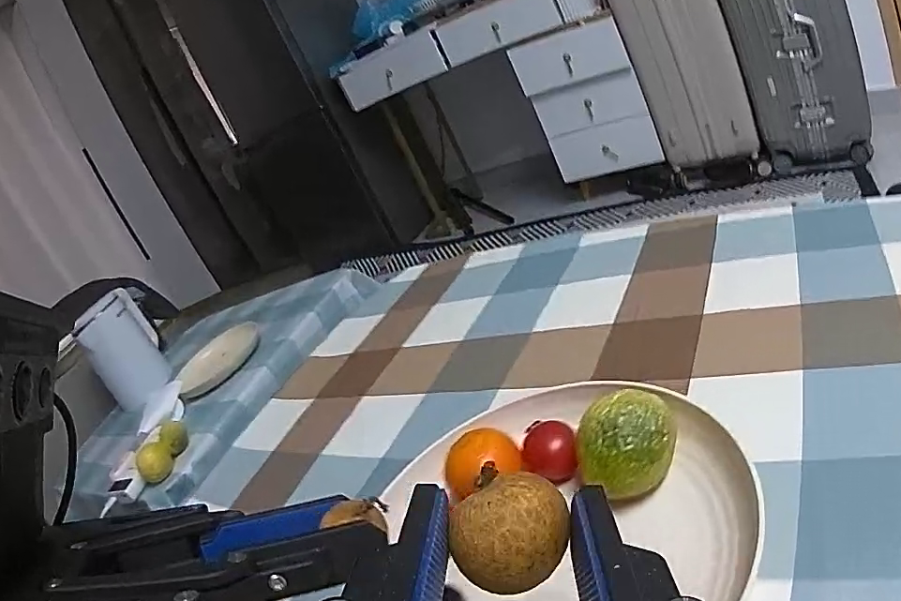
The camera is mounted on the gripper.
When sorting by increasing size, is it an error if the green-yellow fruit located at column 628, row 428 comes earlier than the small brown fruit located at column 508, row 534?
yes
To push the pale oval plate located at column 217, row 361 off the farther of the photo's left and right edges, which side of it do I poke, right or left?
left
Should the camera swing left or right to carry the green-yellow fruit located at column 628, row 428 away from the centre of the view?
left
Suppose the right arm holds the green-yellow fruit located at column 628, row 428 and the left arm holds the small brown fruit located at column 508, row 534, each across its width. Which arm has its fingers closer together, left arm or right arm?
left arm
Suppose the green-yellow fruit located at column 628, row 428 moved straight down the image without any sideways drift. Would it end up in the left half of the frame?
no
